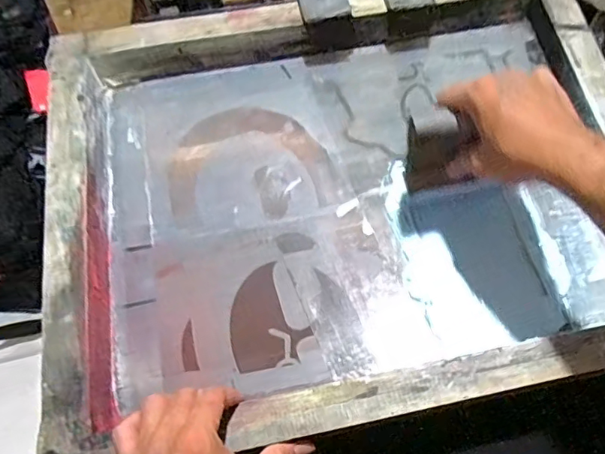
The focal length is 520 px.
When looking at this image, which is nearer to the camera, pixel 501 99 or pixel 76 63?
pixel 501 99

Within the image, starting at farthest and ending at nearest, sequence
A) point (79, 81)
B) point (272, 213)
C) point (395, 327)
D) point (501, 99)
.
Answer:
point (79, 81), point (272, 213), point (395, 327), point (501, 99)

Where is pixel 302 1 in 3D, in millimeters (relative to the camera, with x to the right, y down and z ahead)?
(7, -236, 615)

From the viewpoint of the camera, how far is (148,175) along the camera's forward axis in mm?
585

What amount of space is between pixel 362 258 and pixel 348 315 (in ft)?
0.20

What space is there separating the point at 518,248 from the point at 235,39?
14.78 inches

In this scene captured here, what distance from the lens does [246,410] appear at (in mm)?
406

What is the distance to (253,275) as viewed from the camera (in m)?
0.51

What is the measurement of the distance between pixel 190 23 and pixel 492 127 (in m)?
0.38

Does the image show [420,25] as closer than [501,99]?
No

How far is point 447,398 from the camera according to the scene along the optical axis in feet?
1.29

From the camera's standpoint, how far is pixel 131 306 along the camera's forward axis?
0.50 m

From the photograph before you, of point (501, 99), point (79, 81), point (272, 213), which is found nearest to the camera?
point (501, 99)

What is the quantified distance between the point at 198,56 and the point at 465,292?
38.8 centimetres

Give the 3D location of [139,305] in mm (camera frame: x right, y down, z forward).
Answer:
(-145, 76, 502)

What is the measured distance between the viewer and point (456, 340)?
44.7 centimetres

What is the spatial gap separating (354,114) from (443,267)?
20.6 centimetres

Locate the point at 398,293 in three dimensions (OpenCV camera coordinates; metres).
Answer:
(0.092, 0.065, 0.481)

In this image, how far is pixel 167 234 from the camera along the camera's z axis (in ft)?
1.79

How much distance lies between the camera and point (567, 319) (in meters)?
0.45

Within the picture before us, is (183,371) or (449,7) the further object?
(449,7)

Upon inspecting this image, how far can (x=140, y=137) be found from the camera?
1.997 ft

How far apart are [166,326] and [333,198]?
0.668 feet
